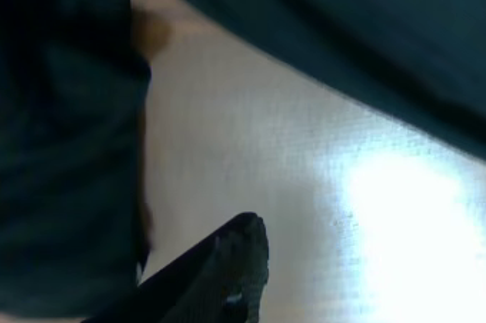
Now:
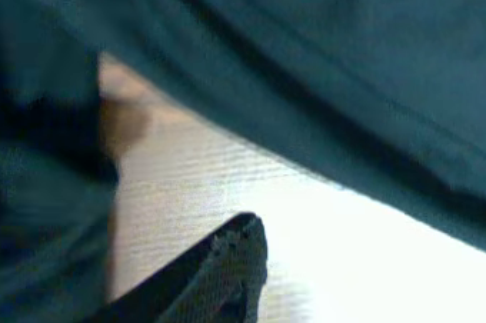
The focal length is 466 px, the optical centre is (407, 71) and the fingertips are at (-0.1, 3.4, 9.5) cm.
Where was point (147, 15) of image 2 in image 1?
out of view
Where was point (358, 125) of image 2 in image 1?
[360, 41]
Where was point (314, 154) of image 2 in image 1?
[321, 67]
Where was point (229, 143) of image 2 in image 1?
[248, 52]
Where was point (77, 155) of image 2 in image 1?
[114, 55]
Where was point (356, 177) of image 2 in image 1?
[359, 89]
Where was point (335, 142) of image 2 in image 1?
[339, 56]
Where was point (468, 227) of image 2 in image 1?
[462, 137]
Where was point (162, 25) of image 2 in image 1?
out of view
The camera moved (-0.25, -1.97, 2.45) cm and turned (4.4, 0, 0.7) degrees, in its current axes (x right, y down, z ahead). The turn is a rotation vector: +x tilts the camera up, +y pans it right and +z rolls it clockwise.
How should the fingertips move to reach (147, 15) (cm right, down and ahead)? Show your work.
In image 1: out of view, so can't triangulate
Depth ≈ 16.3 cm
Right of the camera = (x - centre x) * depth / focal length = (147 - 407) * 16.3 / 466 = -9.1 cm
Down from the camera = (y - centre y) * depth / focal length = (15 - 71) * 16.3 / 466 = -2.0 cm
From the fingertips = (right, down, depth) - fingertips = (-9.1, -2.0, 16.3) - (-0.1, 3.4, 9.5) = (-9.0, -5.4, 6.8) cm
Would the fingertips close on that exact spot? no
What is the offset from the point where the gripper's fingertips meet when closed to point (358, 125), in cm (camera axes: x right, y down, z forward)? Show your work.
In image 1: (360, 41)
Lens distortion: small
With the camera's turn undone = (360, 41) rotated by (-4.4, 0, -0.7) degrees = (360, 77)
Disparity in y = 77 - 125 = -48 px
Pixels from centre = 77 - 71 = 6 px
Depth = (focal length * move down - pixels from centre * move ahead) / disparity = (466 * (-1.97) - 6 * 2.45) / (-48) = (-918.02 - 14.7) / (-48) = -932.72 / (-48) = 19.4 cm
Right of the camera = (x - centre x) * depth / focal length = (358 - 407) * 19.4 / 466 = -2.0 cm
Down from the camera = (y - centre y) * depth / focal length = (125 - 71) * 19.4 / 466 = 2.2 cm
From the fingertips = (right, down, depth) - fingertips = (-2.0, 2.2, 19.4) - (-0.1, 3.4, 9.5) = (-1.9, -1.2, 9.9) cm
Would the fingertips close on that exact spot? no
